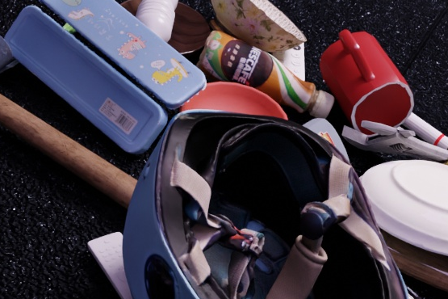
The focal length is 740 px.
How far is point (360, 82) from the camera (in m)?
0.84
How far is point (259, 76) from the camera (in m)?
0.85
